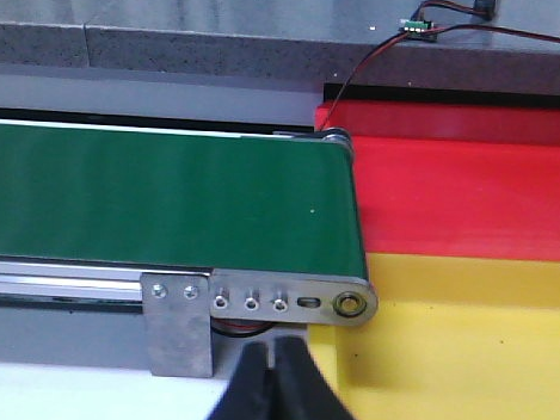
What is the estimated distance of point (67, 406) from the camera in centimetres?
30.3

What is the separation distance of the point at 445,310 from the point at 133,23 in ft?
1.25

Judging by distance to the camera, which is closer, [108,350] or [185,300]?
[185,300]

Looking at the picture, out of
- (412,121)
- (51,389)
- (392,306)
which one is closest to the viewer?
(51,389)

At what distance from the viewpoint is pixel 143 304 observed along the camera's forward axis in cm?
29.4

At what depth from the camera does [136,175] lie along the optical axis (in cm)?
36.2

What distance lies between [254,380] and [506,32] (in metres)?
0.52

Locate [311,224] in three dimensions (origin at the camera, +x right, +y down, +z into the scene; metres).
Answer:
(0.017, 0.008, 0.320)

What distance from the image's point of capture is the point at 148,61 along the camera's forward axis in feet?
1.78

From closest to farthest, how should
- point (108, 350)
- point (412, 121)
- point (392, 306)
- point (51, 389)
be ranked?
point (51, 389)
point (108, 350)
point (392, 306)
point (412, 121)

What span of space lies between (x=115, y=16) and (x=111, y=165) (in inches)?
10.00

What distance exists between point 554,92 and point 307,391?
511 mm

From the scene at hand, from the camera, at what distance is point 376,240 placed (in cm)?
42.5

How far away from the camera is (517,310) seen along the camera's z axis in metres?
0.36

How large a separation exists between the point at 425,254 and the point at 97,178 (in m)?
0.21

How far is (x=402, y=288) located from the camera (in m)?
0.37

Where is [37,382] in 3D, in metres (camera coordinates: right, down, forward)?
(-0.132, 0.094, 0.316)

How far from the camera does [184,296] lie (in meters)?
0.29

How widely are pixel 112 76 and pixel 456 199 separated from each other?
343 millimetres

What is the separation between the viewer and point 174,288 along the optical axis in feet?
0.95

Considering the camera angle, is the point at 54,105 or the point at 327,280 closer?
the point at 327,280

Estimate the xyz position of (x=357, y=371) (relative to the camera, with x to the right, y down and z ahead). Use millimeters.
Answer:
(43, 89, 319)

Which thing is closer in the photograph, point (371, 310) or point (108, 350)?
point (371, 310)
